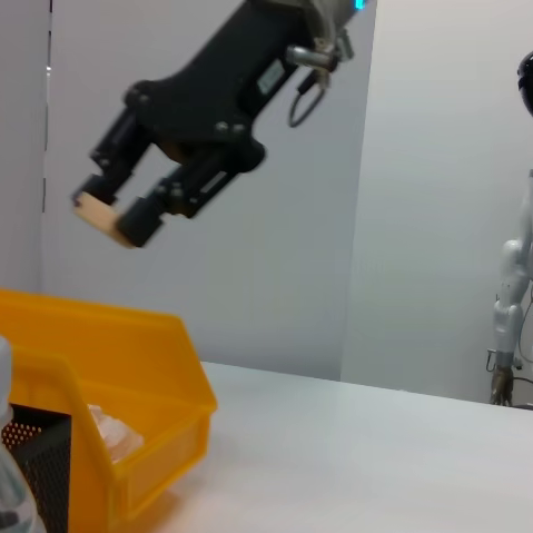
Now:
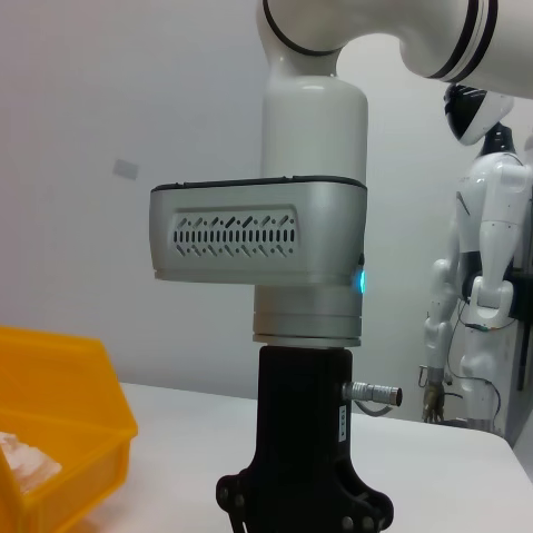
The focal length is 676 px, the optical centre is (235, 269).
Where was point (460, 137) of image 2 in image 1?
out of view
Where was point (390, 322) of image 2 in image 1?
[456, 304]
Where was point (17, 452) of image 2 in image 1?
[102, 423]
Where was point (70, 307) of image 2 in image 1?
[142, 286]
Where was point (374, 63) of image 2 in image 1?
[442, 38]
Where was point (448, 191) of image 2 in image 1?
[523, 169]
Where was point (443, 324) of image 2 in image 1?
[513, 307]
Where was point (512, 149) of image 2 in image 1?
out of view
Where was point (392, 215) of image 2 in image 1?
[460, 195]
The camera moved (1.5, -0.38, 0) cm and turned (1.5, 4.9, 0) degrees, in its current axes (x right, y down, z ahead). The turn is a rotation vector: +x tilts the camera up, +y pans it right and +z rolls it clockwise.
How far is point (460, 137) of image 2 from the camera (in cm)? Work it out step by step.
In image 1: out of view, so can't triangulate
Estimated depth ≈ 195.6 cm
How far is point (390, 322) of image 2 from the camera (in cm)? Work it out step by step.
In image 1: (456, 304)
Lens distortion: small
Corrected for the turn = (456, 304) rotated by (-1.5, -4.9, 0) degrees = (394, 321)
Parallax in x = 394 - 390 = 4 px, too small to triangulate
Estimated depth ≈ 254.2 cm
